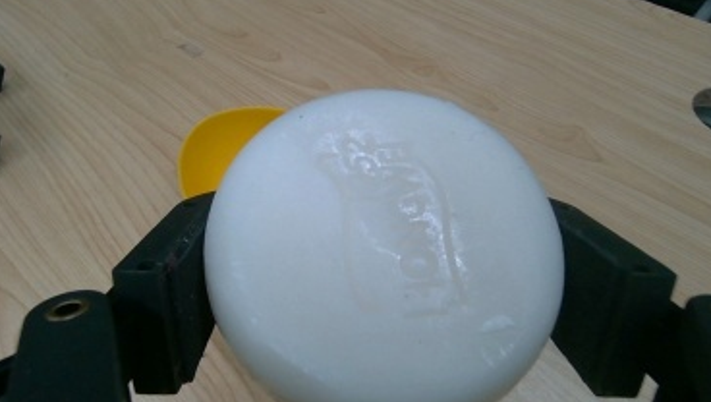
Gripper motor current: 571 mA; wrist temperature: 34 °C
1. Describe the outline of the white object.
Round, with smooth edges
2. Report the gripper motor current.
The gripper motor current is 571 mA.
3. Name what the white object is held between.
Two dark gripper fingers
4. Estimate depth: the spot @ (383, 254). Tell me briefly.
Looks like 7.1 centimetres.
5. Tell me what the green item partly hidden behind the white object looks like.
The item partly hidden behind the white object is yellow, not green, and it has a curved rim.
